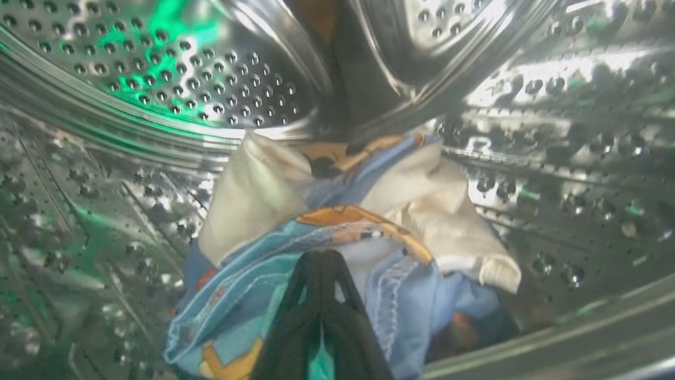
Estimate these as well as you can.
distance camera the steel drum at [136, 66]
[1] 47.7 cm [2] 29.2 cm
[2]
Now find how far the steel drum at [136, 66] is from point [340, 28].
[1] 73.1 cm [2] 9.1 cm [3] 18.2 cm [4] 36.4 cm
[3]
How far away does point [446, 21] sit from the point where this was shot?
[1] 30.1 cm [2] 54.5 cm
[1]
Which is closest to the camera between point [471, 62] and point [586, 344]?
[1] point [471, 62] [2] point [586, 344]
[2]
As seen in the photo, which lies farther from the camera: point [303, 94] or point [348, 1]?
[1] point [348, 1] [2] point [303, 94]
[2]
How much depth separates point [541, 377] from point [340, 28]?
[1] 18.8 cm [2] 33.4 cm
[1]
